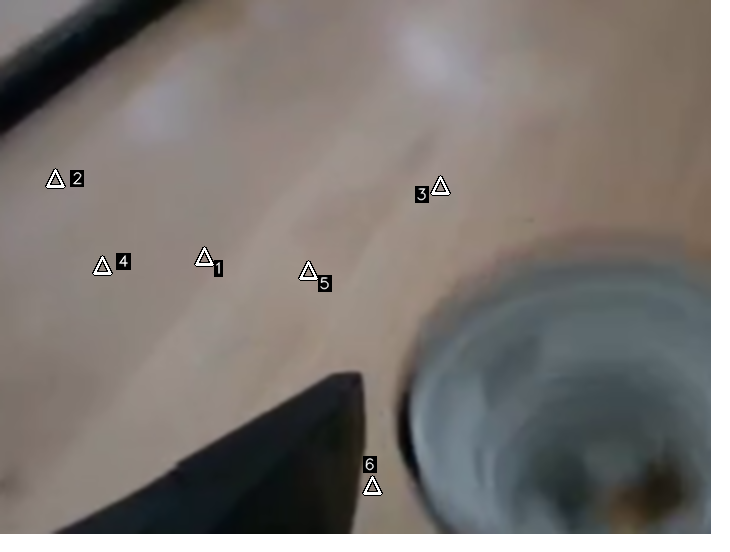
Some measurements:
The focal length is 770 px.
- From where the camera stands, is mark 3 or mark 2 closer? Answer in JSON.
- {"answer": "mark 3"}
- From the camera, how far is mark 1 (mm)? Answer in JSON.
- {"answer_mm": 252}
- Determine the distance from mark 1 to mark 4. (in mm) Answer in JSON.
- {"answer_mm": 37}
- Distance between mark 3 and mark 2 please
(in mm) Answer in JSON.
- {"answer_mm": 164}
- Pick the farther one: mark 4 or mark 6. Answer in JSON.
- {"answer": "mark 4"}
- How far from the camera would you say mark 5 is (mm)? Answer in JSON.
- {"answer_mm": 229}
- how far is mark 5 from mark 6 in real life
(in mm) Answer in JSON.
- {"answer_mm": 79}
